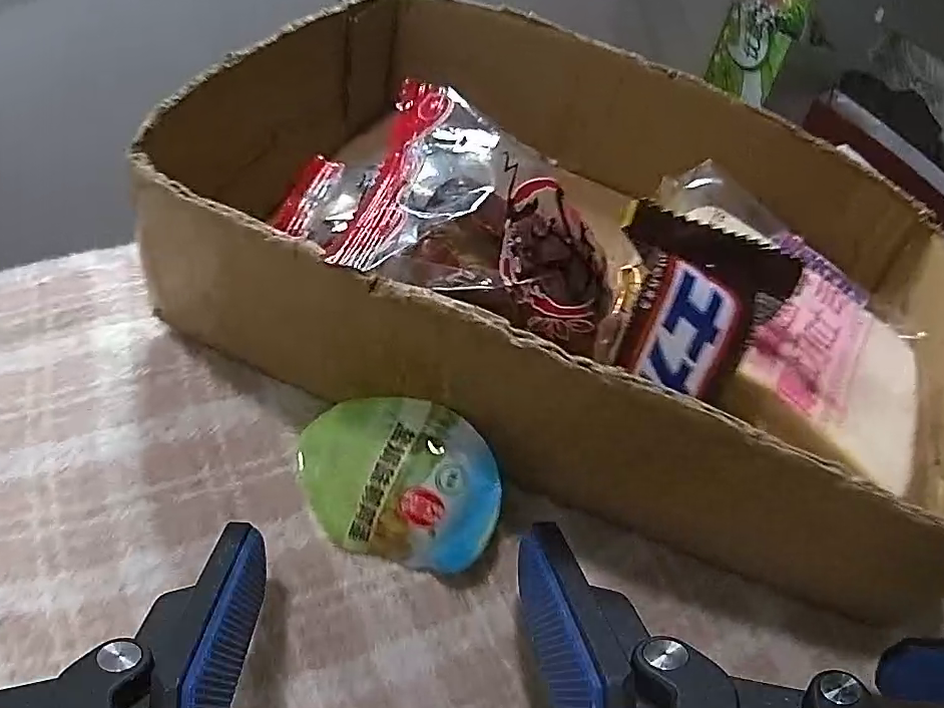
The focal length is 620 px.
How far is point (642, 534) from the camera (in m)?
0.151
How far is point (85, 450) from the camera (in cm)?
15.0
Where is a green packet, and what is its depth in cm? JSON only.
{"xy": [763, 25], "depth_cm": 62.2}
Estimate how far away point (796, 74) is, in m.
0.645
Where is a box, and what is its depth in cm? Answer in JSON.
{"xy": [579, 432], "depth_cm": 12.2}
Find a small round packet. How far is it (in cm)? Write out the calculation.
Location: (401, 478)
Edge pixels: (379, 555), (417, 400)
Size in the image = sqrt((417 - 379)**2 + (555 - 400)**2) = 160 px
Real size ~ 3.7 cm
Depth = focal length * real size / size in the image = 620 * 3.7 / 160 = 14.3 cm
